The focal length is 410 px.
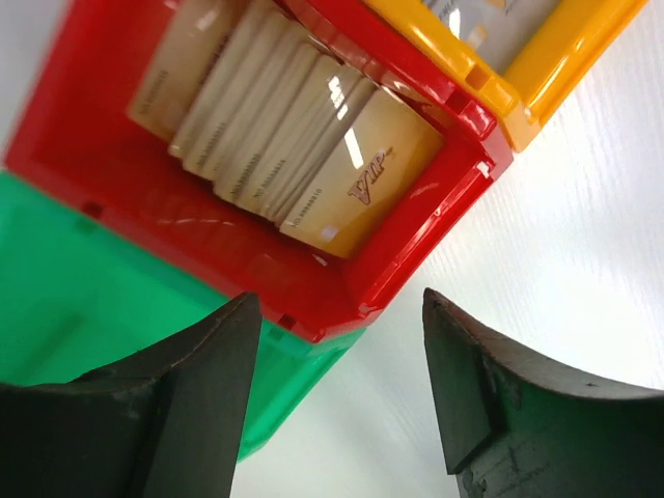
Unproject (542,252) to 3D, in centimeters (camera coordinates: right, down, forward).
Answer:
(13.1, 0.2, 25.7)

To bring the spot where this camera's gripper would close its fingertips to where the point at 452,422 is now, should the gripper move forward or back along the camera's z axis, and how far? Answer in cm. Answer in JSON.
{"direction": "back", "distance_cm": 4.0}

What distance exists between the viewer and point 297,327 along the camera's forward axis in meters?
0.18

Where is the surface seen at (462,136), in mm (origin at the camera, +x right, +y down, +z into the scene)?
(60, -54, 194)

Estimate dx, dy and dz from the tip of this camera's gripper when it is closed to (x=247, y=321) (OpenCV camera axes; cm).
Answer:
(-3.0, 0.4, -1.8)

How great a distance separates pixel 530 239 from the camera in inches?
9.95

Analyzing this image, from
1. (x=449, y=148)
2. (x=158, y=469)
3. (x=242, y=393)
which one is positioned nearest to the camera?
(x=158, y=469)

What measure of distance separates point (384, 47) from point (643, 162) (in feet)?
0.63

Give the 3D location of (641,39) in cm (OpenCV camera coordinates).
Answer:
(15.8, -10.9, 20.8)

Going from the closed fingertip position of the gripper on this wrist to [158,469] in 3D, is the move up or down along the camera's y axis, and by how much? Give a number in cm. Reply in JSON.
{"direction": "down", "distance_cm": 2.0}

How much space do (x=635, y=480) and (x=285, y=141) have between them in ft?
0.60

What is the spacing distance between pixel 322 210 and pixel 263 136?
0.05m

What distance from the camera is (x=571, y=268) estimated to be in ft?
0.86

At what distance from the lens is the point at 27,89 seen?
8.20 inches

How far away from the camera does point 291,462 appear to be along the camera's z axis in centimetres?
32.7

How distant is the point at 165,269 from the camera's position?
0.18m

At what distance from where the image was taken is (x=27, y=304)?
19.2 centimetres

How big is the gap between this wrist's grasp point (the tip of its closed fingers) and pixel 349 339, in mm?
82

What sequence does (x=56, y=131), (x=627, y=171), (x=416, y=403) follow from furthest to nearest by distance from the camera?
(x=416, y=403), (x=627, y=171), (x=56, y=131)

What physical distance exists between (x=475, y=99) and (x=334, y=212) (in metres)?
0.10

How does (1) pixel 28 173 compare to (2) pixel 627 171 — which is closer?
(1) pixel 28 173

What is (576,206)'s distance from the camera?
24.5cm

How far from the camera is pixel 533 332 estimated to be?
11.10 inches

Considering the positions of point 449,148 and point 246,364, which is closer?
point 246,364

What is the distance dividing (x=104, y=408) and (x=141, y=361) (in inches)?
1.22

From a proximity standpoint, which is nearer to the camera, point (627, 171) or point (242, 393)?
point (242, 393)

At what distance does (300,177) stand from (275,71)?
52 mm
